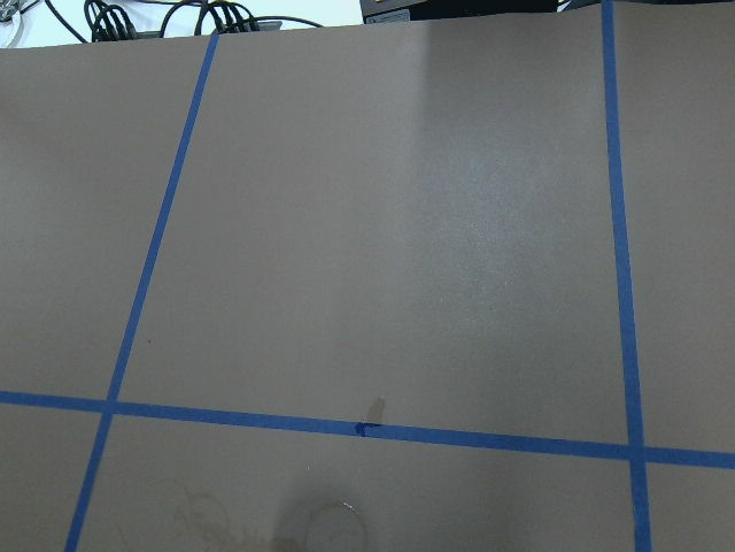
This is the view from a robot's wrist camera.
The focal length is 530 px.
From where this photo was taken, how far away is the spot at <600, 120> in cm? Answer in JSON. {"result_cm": 45.3}
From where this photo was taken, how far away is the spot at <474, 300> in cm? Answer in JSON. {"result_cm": 41.3}
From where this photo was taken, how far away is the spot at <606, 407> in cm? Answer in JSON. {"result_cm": 36.8}
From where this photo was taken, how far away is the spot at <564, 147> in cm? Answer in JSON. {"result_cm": 44.9}
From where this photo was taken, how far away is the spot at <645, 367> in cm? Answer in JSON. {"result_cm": 37.3}
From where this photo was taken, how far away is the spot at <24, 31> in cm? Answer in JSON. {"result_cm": 76.1}
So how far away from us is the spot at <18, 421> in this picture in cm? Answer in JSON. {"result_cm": 44.4}
